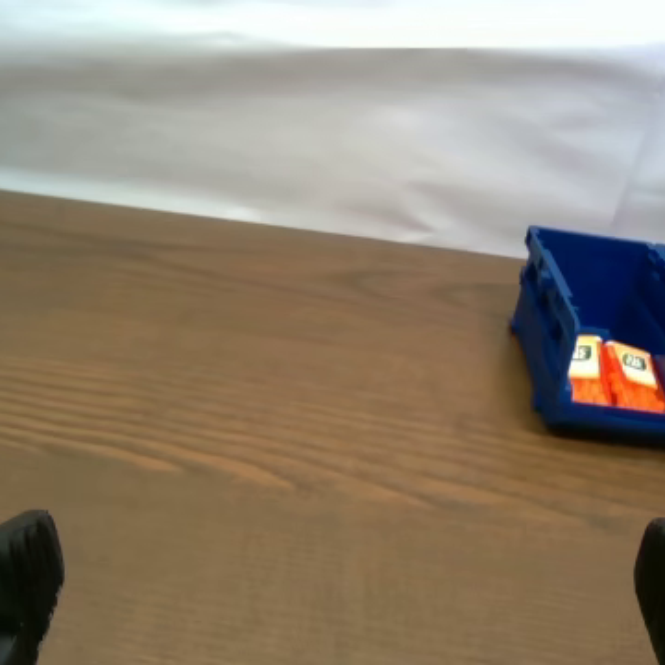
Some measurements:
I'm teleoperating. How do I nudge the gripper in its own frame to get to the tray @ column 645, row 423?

Right by 175 mm, down by 139 mm, forward by 244 mm

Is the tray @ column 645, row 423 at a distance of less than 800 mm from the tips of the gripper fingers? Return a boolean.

True

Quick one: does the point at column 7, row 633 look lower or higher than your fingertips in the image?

Lower

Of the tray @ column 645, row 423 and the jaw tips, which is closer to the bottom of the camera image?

The jaw tips

